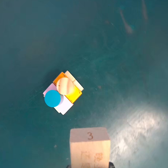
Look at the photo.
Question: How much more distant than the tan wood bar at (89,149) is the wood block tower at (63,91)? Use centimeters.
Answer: 13.9 centimetres.

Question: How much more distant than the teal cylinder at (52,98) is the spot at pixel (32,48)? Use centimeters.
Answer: 8.3 centimetres.

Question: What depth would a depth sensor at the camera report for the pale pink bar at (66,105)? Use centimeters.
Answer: 25.2 centimetres.

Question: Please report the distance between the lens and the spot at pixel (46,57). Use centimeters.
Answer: 29.2 centimetres.

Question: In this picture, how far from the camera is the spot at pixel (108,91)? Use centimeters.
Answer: 28.1 centimetres.

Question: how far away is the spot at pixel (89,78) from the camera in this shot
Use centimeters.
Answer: 28.5 centimetres.

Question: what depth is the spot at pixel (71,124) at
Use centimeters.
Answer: 28.0 centimetres.

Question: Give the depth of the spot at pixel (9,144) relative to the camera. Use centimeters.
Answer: 28.5 centimetres.

